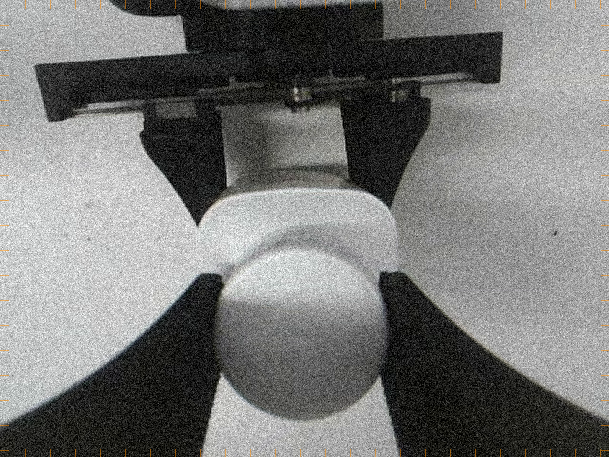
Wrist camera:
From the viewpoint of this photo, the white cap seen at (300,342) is 97 mm away.
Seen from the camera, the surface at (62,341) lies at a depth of 232 mm.
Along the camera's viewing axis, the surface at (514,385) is 72 mm out.
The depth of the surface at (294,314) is 96 mm.
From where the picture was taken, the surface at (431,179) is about 223 mm away.
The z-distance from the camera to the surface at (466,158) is 222 mm.
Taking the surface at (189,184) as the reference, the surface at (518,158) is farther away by 71 mm.
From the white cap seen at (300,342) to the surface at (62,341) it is 184 mm.
